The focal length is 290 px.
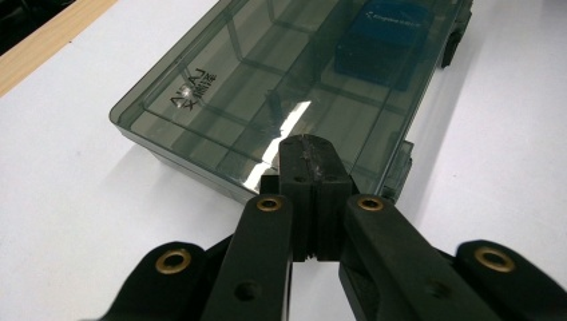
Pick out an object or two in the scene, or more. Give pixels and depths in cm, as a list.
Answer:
- blue packet (384, 35): 18.4 cm

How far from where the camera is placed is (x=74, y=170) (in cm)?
18.9

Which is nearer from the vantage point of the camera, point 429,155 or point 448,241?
point 448,241

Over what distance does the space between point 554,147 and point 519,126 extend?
0.76 inches

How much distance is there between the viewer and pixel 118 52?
24.5 cm

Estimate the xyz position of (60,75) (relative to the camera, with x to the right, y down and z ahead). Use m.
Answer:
(-0.186, -0.071, 0.240)

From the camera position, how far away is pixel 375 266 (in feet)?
0.20

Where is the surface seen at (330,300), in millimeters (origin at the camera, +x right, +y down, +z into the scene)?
(22, 65, 134)

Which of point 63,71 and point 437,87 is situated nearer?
point 437,87

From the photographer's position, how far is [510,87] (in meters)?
0.18

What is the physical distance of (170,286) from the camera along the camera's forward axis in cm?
5.3

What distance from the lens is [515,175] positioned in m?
0.15

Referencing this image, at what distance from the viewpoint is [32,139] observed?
0.681 ft

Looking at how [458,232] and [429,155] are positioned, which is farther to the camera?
[429,155]

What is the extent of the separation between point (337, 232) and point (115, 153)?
16.9 cm

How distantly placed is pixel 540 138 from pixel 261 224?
17.8 centimetres

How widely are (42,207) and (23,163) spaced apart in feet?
0.15

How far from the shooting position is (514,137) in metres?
0.16
